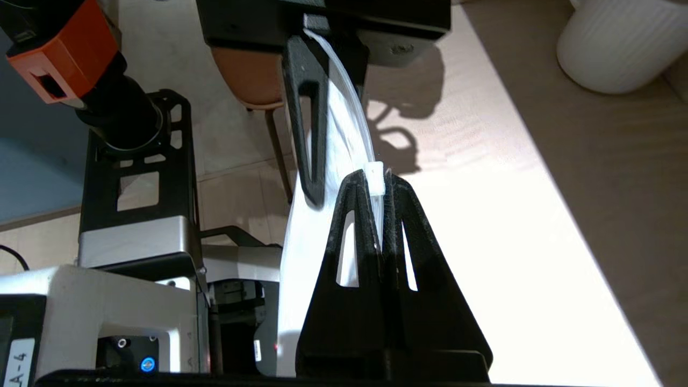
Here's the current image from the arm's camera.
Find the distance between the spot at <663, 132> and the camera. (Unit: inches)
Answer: 12.1 in, roughly.
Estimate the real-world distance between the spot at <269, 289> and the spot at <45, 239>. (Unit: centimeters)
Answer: Just about 85.0 cm.
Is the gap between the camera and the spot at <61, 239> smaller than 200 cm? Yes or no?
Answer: Yes.
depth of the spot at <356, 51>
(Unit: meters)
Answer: Roughly 0.167 m from the viewpoint.
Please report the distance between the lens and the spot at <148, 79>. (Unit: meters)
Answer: Approximately 1.424 m.
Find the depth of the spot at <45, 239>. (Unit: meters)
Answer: Approximately 1.096 m.
